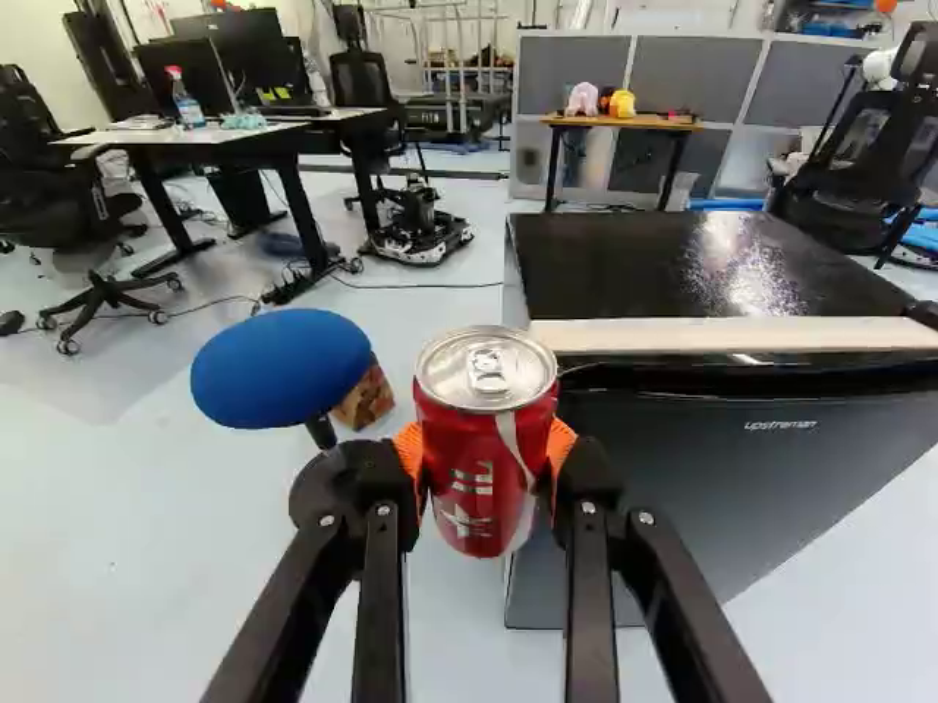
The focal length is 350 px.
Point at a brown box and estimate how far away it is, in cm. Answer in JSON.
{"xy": [367, 400], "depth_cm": 119.2}
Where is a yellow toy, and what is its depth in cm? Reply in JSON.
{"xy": [623, 104], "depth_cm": 231.8}
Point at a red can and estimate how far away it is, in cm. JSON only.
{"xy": [477, 438], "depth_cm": 12.7}
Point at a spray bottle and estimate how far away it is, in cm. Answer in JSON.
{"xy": [183, 95], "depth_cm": 144.3}
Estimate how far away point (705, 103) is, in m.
2.46
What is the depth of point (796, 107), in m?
2.33
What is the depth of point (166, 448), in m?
1.18
